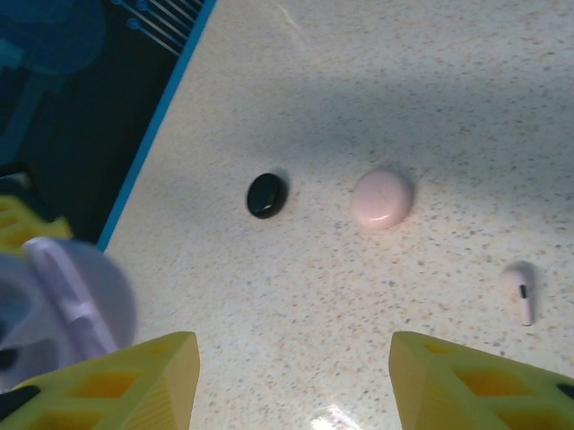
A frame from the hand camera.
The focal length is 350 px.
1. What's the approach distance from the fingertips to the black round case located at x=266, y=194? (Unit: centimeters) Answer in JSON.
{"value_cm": 26.3}
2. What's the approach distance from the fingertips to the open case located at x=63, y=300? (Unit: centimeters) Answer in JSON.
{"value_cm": 0.8}
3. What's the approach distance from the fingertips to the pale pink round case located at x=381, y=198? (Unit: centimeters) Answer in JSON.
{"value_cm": 18.0}
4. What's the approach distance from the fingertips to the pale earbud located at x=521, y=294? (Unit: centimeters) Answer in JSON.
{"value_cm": 9.1}
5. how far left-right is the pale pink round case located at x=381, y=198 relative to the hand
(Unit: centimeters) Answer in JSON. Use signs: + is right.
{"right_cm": 6.9}
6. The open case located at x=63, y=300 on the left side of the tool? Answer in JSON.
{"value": true}
